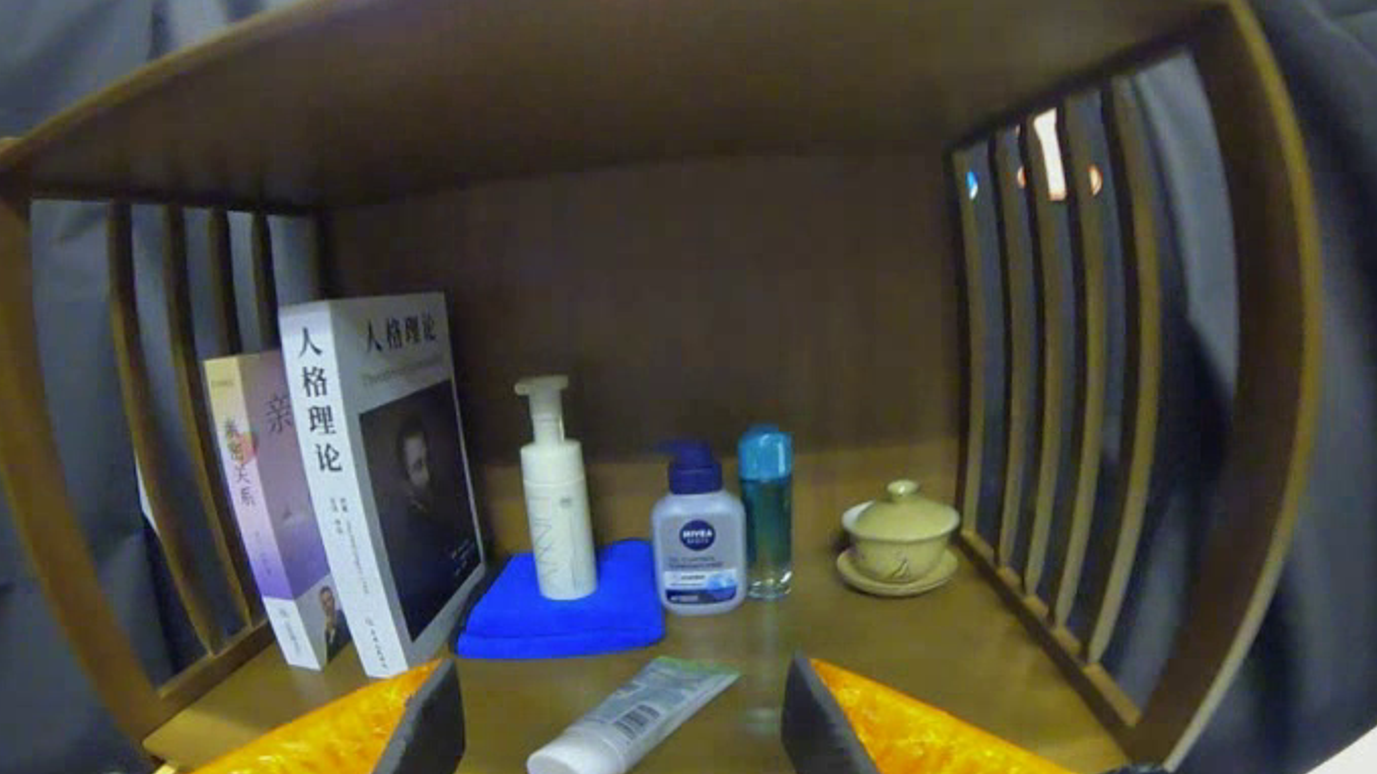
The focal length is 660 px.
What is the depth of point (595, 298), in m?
0.53
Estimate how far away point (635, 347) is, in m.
0.53
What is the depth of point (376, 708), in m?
0.12
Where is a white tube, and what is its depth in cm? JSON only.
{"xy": [627, 730], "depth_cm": 27.9}
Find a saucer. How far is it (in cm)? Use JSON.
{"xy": [903, 588], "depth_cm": 41.3}
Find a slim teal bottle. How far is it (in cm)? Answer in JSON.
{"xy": [765, 507], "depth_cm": 43.6}
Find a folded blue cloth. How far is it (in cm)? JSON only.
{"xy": [560, 614], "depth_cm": 41.3}
